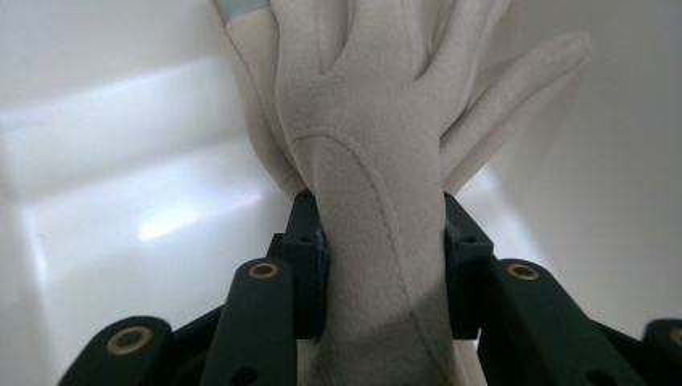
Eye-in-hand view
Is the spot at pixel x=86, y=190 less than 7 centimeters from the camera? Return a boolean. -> false
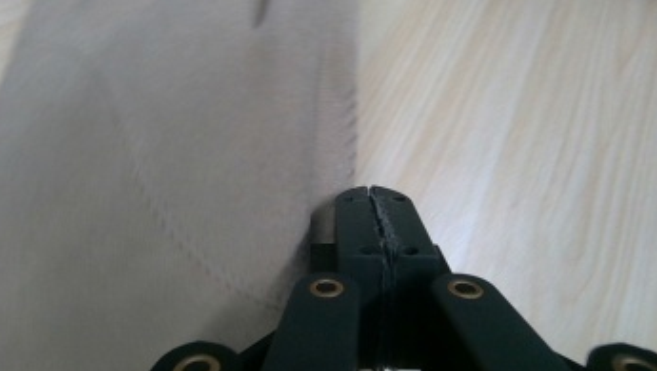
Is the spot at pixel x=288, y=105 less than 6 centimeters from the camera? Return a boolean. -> false
